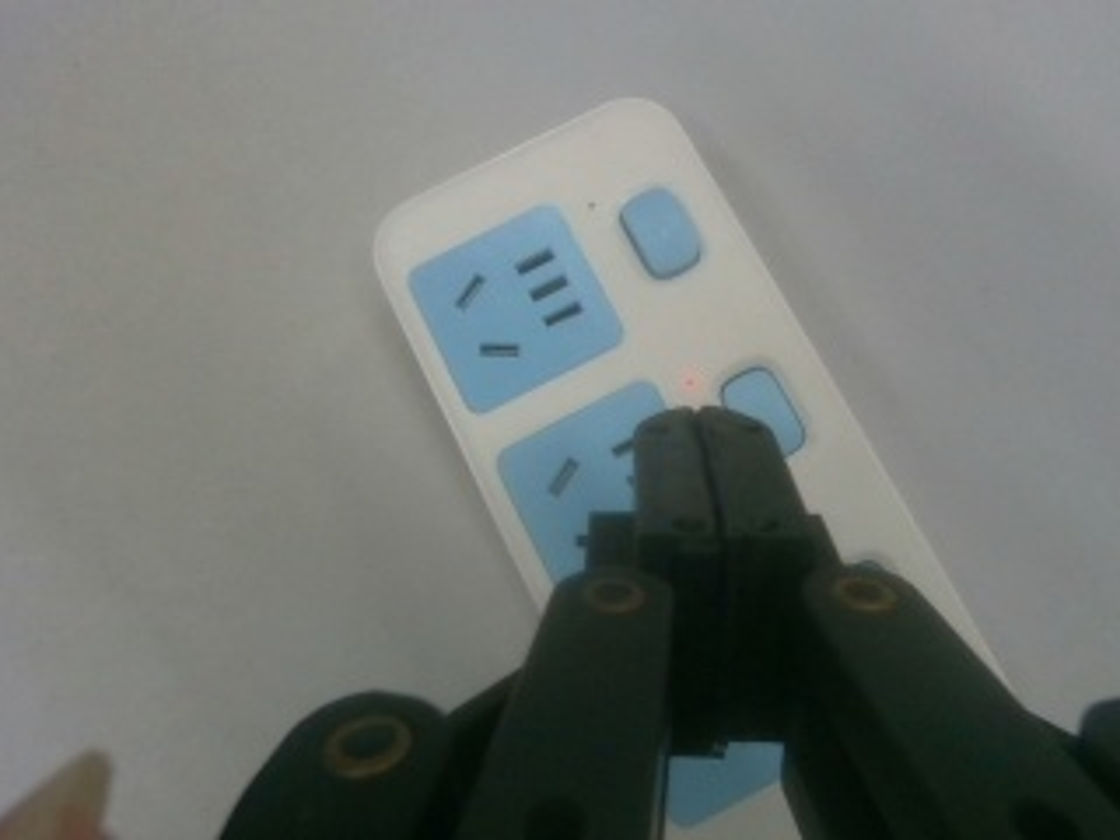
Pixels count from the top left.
- How much is the width of the end socket?
A: 0.034 meters B: 0.016 meters C: 0.008 meters
- A
- From the camera, how far is the tiny red light?
A: 0.149 meters B: 0.067 meters C: 0.045 meters D: 0.100 meters
- A
- depth from camera for the end socket
A: 0.153 meters B: 0.100 meters C: 0.043 meters D: 0.066 meters
- A
